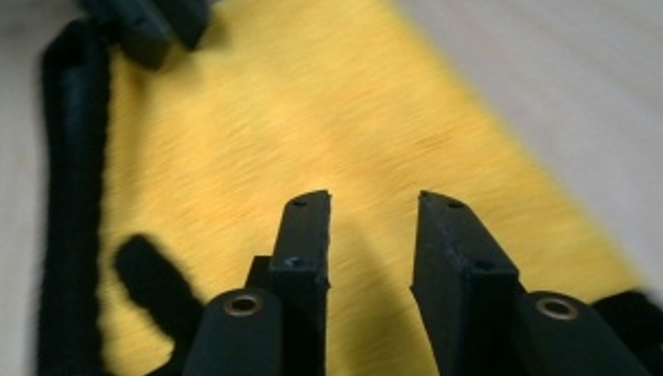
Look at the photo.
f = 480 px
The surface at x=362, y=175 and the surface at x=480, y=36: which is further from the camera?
The surface at x=480, y=36
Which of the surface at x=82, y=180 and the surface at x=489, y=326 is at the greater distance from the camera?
The surface at x=82, y=180
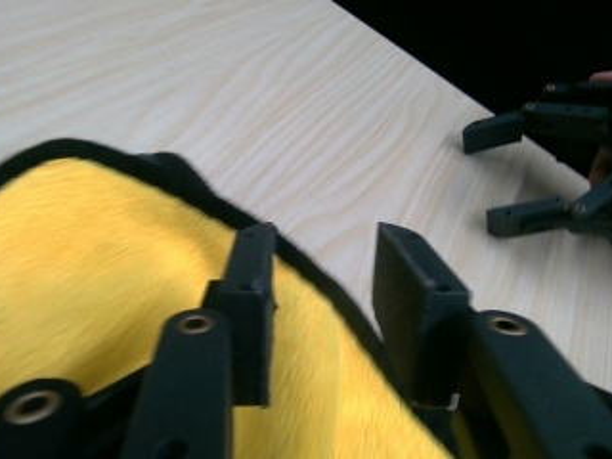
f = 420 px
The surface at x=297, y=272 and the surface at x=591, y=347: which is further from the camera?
The surface at x=591, y=347
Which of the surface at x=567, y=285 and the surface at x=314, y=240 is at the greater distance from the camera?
The surface at x=567, y=285
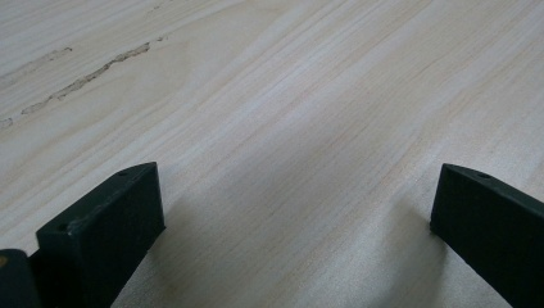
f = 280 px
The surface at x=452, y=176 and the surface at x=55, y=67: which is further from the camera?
The surface at x=55, y=67
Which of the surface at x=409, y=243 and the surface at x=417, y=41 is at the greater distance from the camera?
The surface at x=417, y=41
